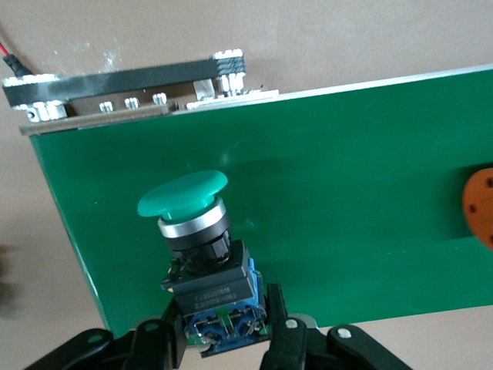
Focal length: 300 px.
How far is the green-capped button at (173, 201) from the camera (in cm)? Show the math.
Physical size ≈ 3.8 cm
Endpoints: (141, 215), (226, 181)
Apparent size = √((226 − 141)² + (215 − 181)²) = 92 px
Distance = focal length × physical size ÷ apparent size = 300 × 3.8 ÷ 92 = 12.4 cm
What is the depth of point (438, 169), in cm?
16.1
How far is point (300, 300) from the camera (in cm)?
18.6
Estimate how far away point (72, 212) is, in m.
0.169
